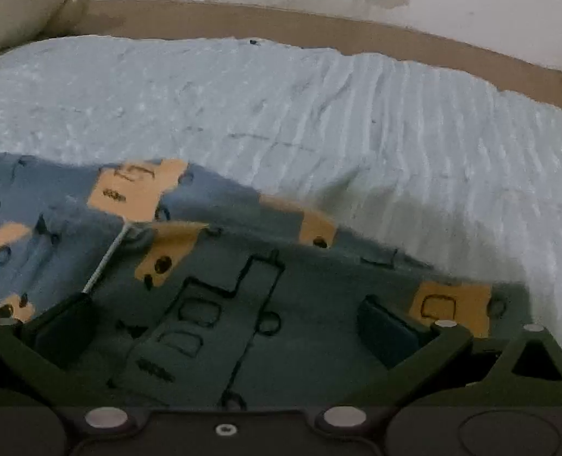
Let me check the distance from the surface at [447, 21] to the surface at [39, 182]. 130.4 cm
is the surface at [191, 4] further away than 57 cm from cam Yes
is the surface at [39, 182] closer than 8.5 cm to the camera No
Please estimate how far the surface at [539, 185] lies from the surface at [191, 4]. 125.6 cm
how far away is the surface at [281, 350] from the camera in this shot 14.2 cm
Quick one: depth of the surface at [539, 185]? 27.8 cm
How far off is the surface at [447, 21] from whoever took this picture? 111.5 cm
